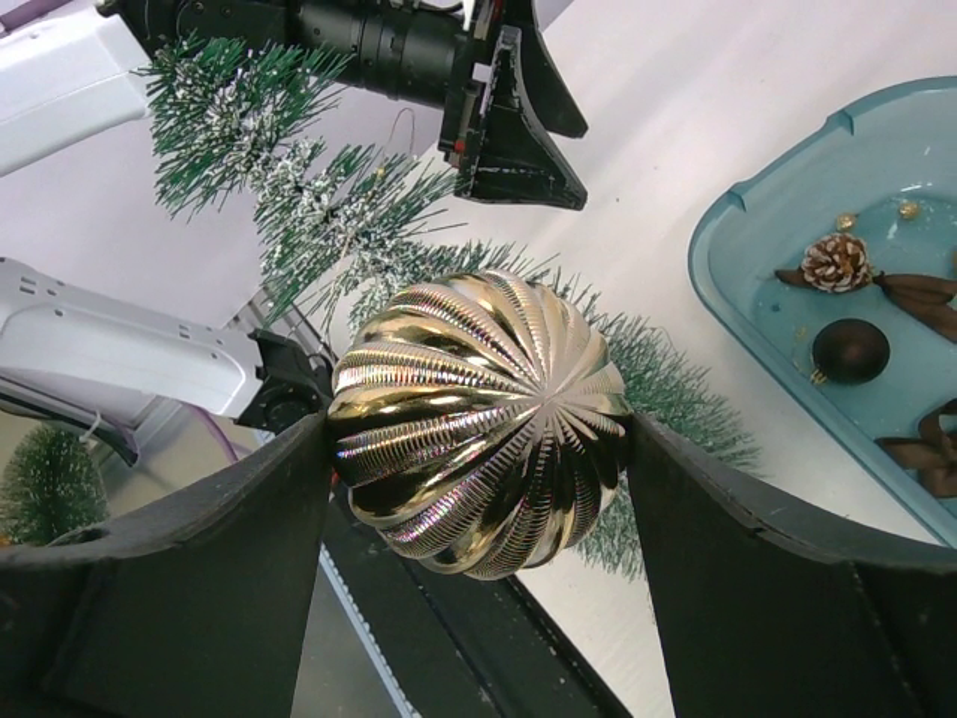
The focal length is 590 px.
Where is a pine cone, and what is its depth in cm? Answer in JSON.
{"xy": [835, 265], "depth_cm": 43.7}
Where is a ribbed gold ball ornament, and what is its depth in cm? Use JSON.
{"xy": [480, 412], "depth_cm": 12.4}
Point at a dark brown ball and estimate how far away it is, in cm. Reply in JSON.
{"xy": [853, 350], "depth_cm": 39.6}
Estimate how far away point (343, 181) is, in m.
0.191
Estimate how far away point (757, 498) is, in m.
0.091
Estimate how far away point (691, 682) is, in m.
0.102
